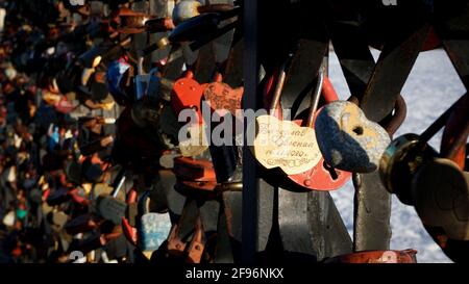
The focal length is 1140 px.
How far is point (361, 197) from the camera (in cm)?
103.9
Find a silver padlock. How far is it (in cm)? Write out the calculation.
Location: (349, 137)
Endpoints: (320, 109), (378, 164)
Span in the image = sqrt((378 - 320)**2 + (164 - 109)**2) = 80 px
Real span ~ 6.5 cm
Depth = focal length * real span / span in the image = 1140 * 6.5 / 80 = 92.6 cm
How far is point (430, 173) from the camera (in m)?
0.813
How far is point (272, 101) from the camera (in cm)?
104.4
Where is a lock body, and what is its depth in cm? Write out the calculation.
Location: (403, 164)
Endpoints: (392, 192), (416, 134)
Span in the image = sqrt((416 - 392)**2 + (192 - 134)**2) = 63 px
Real span ~ 4.7 cm
Depth = focal length * real span / span in the image = 1140 * 4.7 / 63 = 85.0 cm
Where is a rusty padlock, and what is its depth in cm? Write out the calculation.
Location: (321, 168)
Endpoints: (321, 69), (321, 189)
Span in the image = 189 - 69 = 120 px
Real span ~ 11.2 cm
Depth = focal length * real span / span in the image = 1140 * 11.2 / 120 = 106.4 cm
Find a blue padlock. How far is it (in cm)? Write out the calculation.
Location: (151, 227)
Endpoints: (148, 190), (150, 257)
Span in the image = sqrt((150 - 148)**2 + (257 - 190)**2) = 67 px
Real span ~ 9.2 cm
Depth = focal length * real span / span in the image = 1140 * 9.2 / 67 = 156.5 cm
